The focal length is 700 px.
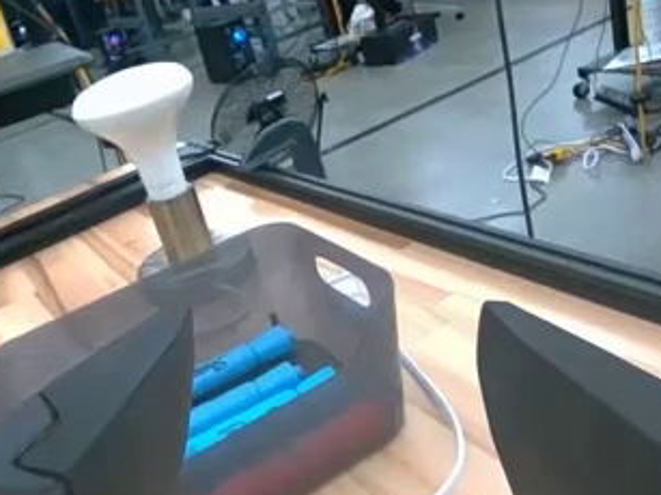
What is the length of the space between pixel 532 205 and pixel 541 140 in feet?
1.765

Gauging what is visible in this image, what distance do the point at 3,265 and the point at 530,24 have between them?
382.9cm

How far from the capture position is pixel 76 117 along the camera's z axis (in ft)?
1.603

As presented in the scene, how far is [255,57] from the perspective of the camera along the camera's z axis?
4.444 metres

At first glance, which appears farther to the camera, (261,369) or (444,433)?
(261,369)

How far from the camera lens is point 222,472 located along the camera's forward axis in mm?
305

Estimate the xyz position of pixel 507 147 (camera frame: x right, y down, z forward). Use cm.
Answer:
(70.4, -40.6, 285.3)

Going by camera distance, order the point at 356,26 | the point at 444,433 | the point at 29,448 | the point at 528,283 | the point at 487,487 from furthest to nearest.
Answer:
the point at 356,26 → the point at 528,283 → the point at 444,433 → the point at 487,487 → the point at 29,448

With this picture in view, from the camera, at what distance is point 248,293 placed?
1.448 ft

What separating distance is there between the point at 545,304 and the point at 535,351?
1.216ft

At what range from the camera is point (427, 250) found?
541 mm

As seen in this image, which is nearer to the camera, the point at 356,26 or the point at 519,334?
the point at 519,334

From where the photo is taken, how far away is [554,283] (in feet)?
1.500

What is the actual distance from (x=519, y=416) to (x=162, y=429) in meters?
0.046

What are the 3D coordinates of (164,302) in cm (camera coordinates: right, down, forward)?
(-9.8, 3.2, 40.7)

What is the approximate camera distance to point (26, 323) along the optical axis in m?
0.582

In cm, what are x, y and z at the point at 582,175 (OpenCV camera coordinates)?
(87.0, -25.4, 248.6)

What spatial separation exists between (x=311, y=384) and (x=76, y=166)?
280.4 cm

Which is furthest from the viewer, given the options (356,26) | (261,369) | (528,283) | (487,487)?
(356,26)

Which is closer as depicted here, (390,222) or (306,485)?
(306,485)

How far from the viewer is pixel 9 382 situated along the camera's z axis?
35.9 cm

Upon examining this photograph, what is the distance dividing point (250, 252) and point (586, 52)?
11.492 ft

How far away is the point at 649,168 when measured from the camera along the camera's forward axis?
2408 mm
